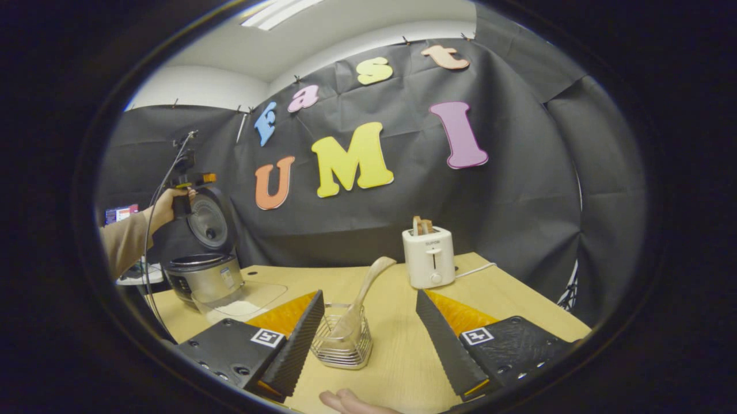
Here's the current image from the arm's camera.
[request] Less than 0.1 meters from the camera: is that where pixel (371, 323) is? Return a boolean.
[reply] False
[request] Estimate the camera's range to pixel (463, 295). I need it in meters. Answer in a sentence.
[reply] It's 0.381 meters away.
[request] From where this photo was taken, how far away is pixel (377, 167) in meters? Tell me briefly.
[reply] 0.731 meters.
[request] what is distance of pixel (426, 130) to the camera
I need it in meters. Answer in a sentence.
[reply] Its depth is about 0.626 meters.
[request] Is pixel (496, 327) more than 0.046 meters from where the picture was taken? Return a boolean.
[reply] True
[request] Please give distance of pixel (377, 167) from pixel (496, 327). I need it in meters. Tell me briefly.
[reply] Straight line: 0.740 meters.
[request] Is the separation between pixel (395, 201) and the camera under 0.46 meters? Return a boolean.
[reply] False
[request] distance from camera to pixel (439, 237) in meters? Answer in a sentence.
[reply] I'd say 0.451 meters.
